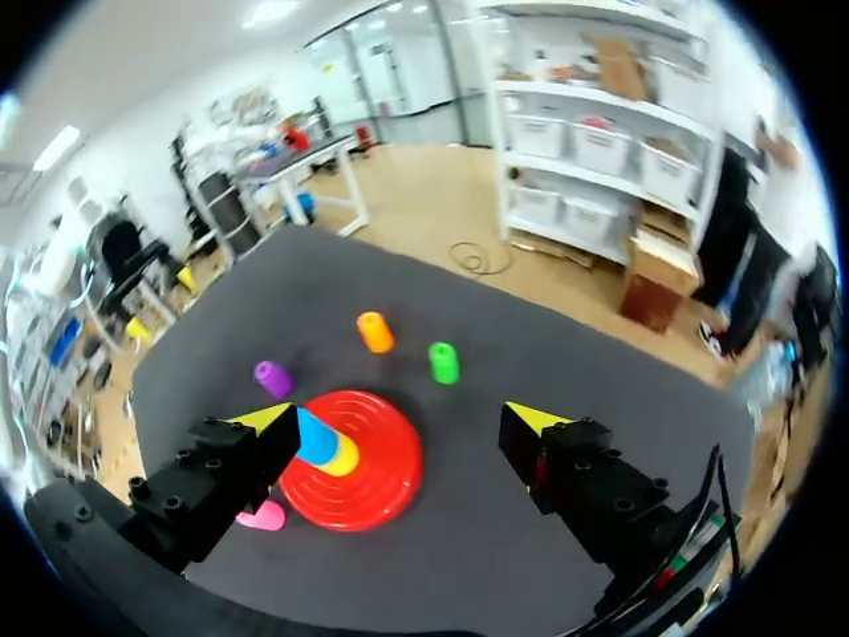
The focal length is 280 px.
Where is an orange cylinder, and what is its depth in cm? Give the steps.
Position in the image: (373, 328)
Endpoints: (365, 313), (385, 352)
Apparent span = sqrt((385 - 365)**2 + (352 - 313)**2) = 44 px
Actual span ~ 6.1 cm
Depth = focal length * actual span / apparent span = 280 * 6.1 / 44 = 38.8 cm
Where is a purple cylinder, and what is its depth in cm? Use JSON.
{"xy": [269, 374], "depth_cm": 33.6}
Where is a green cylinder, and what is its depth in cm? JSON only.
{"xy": [443, 354], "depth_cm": 31.3}
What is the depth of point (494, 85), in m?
1.04
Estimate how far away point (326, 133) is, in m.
3.38
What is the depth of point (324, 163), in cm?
339.6
